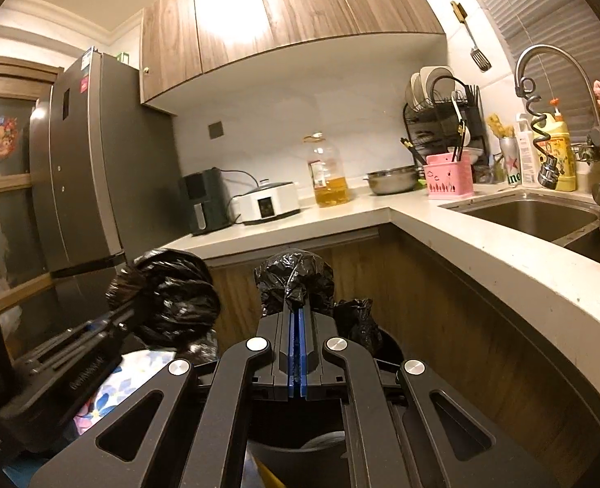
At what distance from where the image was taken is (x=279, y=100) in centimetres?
118.5

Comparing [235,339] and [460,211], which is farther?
[235,339]

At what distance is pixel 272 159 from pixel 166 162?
59.3 centimetres

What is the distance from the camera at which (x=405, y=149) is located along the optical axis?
1191 mm

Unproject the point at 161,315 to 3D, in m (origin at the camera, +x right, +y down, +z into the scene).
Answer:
(-0.102, 0.054, 0.159)

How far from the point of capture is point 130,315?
5.45 inches

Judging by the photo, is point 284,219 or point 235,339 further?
point 284,219

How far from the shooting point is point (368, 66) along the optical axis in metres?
1.08

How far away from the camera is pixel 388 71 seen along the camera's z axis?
1079 millimetres

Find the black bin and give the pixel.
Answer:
(388, 350)

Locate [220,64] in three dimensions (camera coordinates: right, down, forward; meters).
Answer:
(-0.346, -0.780, 0.836)

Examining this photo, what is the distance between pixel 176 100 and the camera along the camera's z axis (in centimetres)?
102.4

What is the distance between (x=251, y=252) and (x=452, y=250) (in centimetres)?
62.3

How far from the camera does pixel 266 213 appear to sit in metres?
1.00

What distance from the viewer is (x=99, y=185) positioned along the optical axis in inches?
27.13

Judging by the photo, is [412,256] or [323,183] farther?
[323,183]

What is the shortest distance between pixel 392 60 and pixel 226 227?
1303 millimetres

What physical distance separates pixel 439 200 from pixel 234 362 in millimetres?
741
